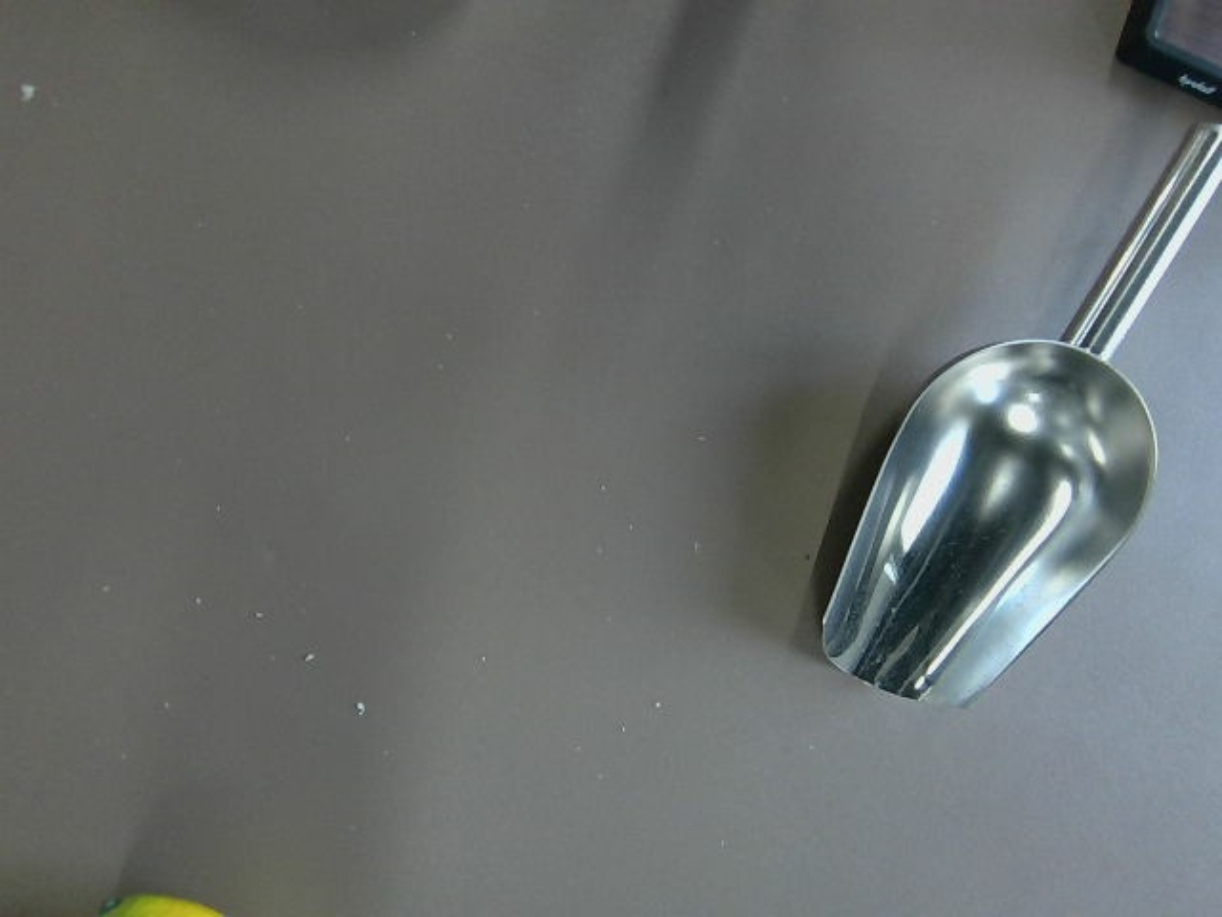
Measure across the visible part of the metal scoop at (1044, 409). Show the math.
True span ~ 8.4 cm
Endpoints: (980, 349), (1143, 502)
Apparent span = sqrt((1143 - 980)**2 + (502 - 349)**2) = 224 px
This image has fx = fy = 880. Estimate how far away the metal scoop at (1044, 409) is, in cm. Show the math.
Distance from the camera = focal length * true span / apparent span = 880 * 8.4 / 224 = 33.0 cm
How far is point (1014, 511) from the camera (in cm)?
34.2
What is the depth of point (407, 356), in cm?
33.7
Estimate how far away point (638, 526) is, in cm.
34.8
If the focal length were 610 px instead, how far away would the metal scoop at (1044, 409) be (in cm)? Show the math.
Distance from the camera = focal length * true span / apparent span = 610 * 8.4 / 224 = 22.9 cm
